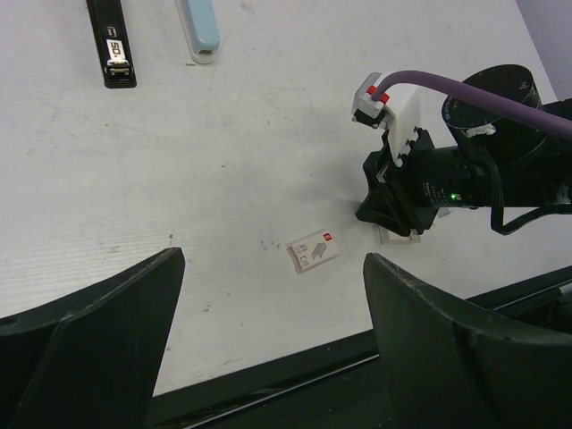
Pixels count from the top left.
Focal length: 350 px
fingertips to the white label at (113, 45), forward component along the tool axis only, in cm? 26.9
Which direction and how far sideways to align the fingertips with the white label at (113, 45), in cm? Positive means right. -16.9
